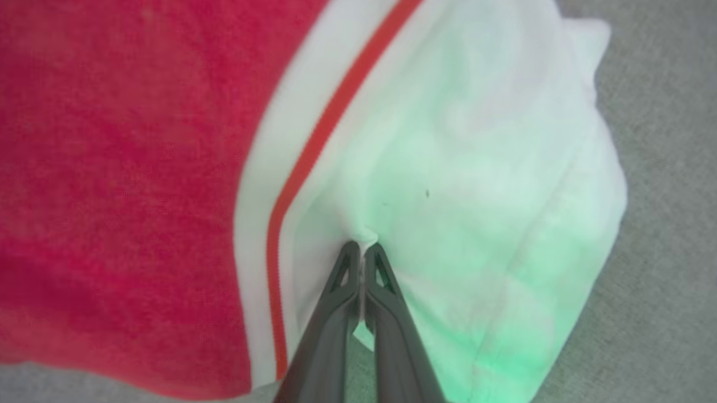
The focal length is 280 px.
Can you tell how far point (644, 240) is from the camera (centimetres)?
10.4 cm, roughly.
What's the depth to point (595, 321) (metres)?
Its depth is about 0.102 m.
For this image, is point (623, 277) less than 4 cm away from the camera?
no
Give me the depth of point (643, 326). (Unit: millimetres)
I'd say 108 mm.
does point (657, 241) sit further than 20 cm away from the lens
no
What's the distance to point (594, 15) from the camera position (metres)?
Around 0.094 m.
